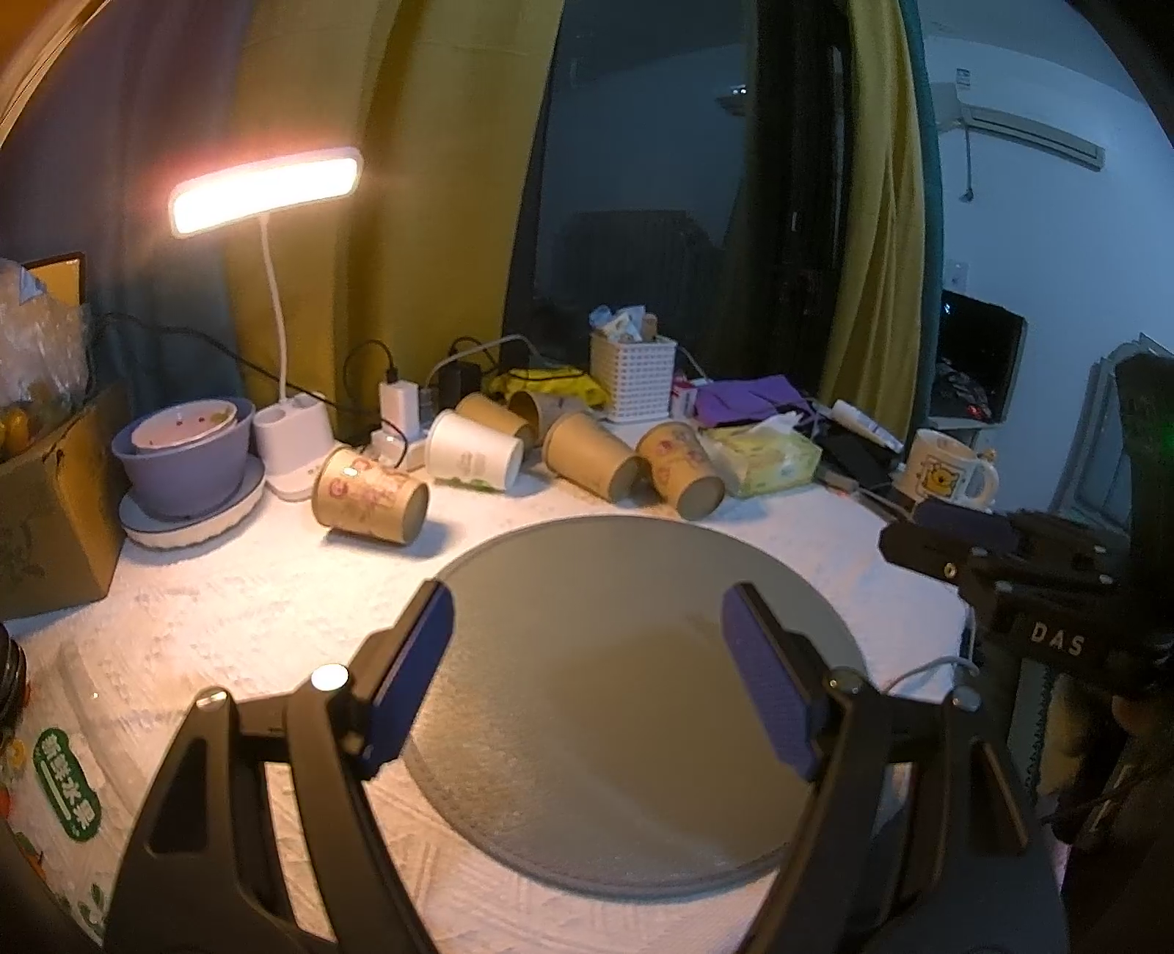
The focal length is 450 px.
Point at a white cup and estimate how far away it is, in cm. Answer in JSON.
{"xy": [467, 452], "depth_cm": 41.3}
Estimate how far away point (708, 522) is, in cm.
41.3
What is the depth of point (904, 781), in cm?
16.6
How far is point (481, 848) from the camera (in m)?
0.144
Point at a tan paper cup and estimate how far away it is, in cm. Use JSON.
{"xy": [360, 494], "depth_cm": 31.7}
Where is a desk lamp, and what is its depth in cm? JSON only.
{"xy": [295, 439], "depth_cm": 39.8}
